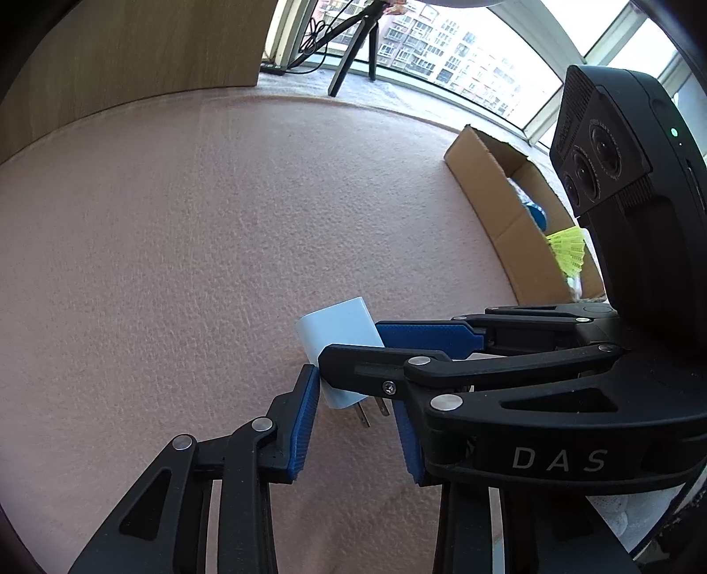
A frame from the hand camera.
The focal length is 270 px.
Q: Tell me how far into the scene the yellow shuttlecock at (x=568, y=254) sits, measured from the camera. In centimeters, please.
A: 26.0
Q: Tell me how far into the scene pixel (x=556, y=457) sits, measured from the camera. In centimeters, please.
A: 3.9
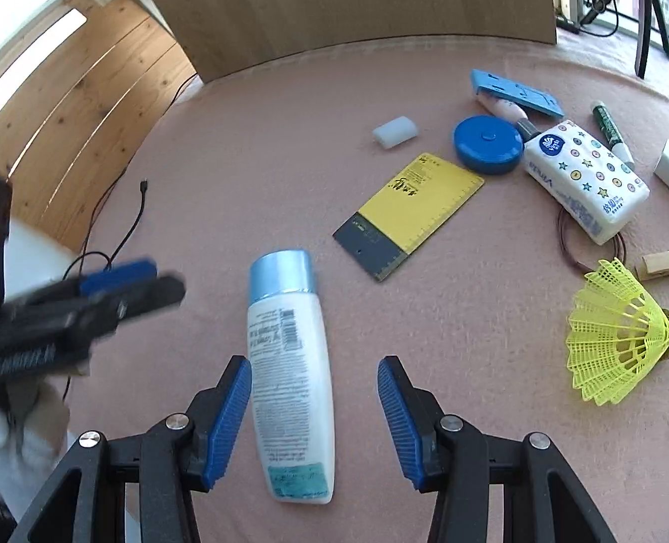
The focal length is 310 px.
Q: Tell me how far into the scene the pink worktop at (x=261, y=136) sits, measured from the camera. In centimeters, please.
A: 31.0
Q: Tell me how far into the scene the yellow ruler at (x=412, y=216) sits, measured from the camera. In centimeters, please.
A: 19.7
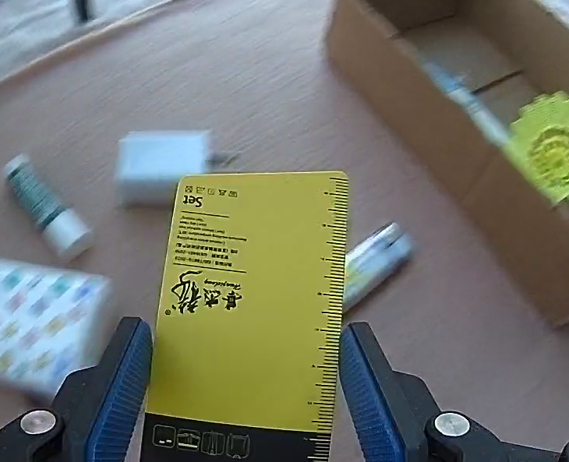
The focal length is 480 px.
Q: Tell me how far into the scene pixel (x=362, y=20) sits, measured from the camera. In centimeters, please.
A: 29.9
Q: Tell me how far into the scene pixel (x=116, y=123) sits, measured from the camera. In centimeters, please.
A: 29.8
